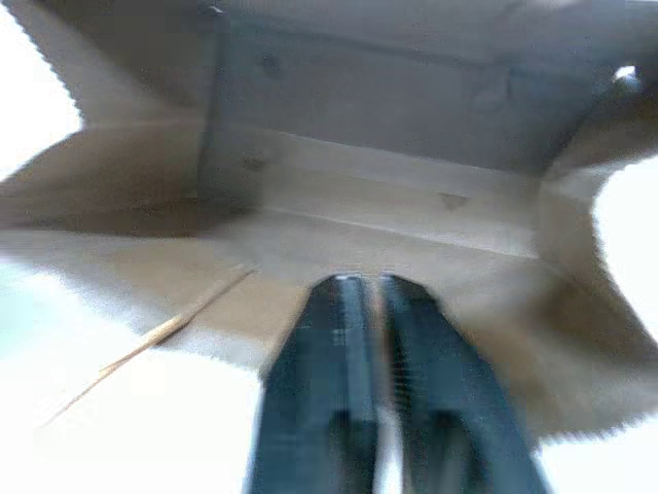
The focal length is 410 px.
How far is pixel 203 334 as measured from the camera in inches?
3.43

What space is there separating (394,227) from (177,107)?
105mm

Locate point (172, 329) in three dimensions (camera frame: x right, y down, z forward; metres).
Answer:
(-0.033, 0.018, 0.087)

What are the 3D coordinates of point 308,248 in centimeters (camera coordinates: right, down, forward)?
(-0.5, 0.1, 15.3)

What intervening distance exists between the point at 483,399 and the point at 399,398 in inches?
0.50

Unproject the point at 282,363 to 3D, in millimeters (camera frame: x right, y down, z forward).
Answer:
(-6, 18, 64)

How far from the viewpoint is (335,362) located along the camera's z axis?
6.3 centimetres

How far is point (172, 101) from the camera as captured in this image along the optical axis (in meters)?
0.165

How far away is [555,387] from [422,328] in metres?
0.026

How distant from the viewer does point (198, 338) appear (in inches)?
3.39

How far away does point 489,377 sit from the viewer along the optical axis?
0.201ft

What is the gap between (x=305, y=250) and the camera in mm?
150

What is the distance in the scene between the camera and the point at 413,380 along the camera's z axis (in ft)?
0.198

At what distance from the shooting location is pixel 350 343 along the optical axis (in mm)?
67

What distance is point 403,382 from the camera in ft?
0.207
